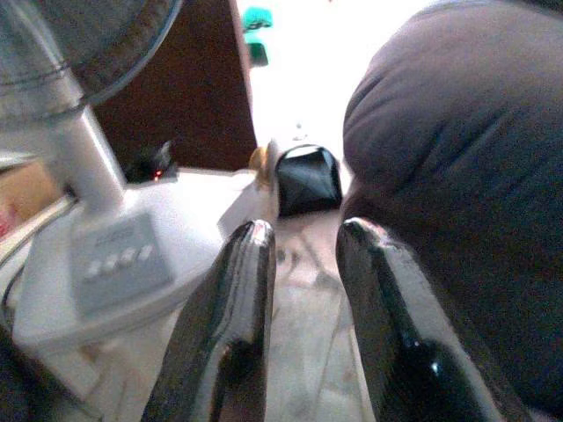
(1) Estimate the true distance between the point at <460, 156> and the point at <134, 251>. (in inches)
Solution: Around 15 inches.
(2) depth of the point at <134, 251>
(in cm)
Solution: The point at <134, 251> sits about 45 centimeters away.
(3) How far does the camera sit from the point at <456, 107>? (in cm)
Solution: The depth is 23 centimeters.
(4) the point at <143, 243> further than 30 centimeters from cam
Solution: Yes
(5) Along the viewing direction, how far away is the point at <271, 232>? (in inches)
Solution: Approximately 4 inches.
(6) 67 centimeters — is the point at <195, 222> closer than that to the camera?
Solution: Yes
